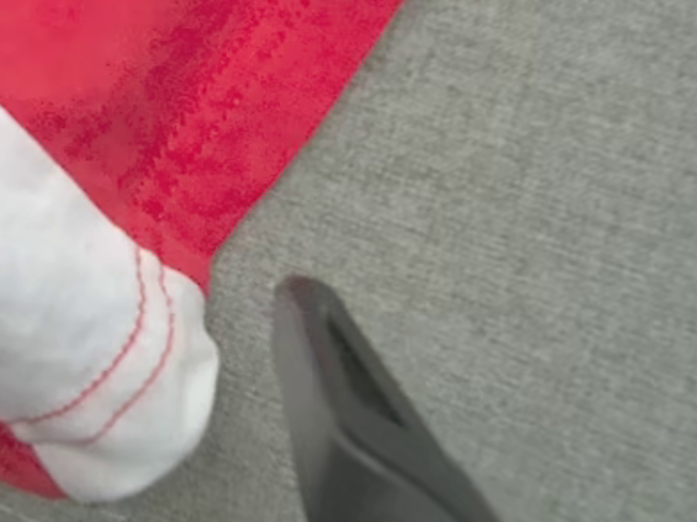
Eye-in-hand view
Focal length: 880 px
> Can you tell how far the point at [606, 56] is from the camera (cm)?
15.6 centimeters
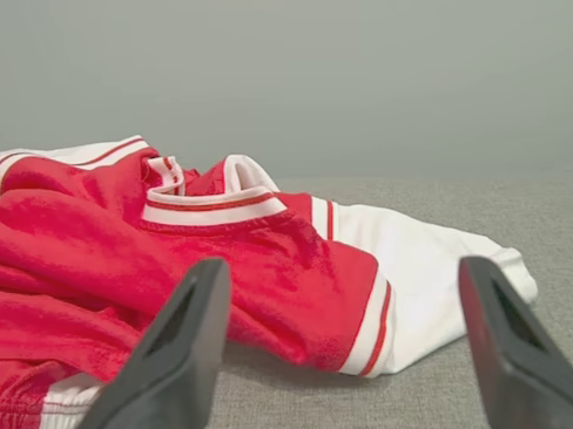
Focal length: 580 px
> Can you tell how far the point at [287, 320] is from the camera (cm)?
25.2 centimeters
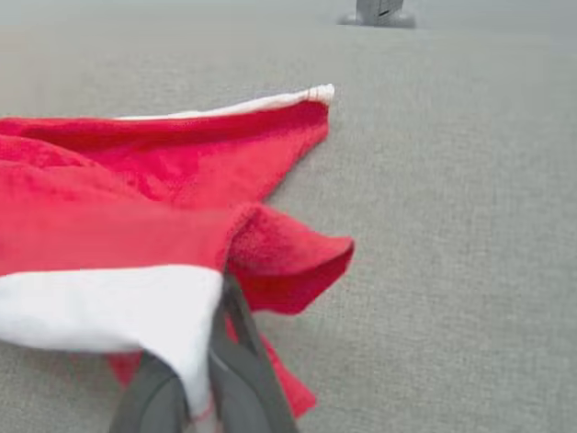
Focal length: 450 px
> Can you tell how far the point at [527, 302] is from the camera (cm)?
25.3 centimeters
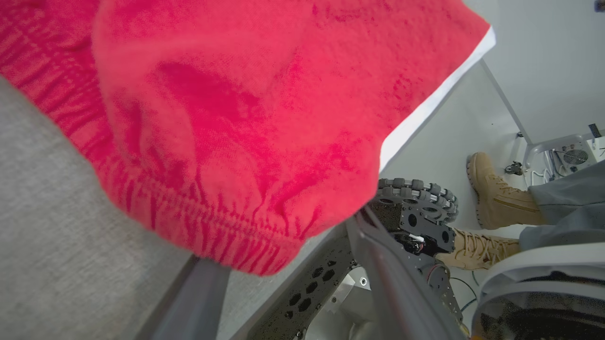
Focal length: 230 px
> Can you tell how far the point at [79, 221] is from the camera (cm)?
8.3 centimeters
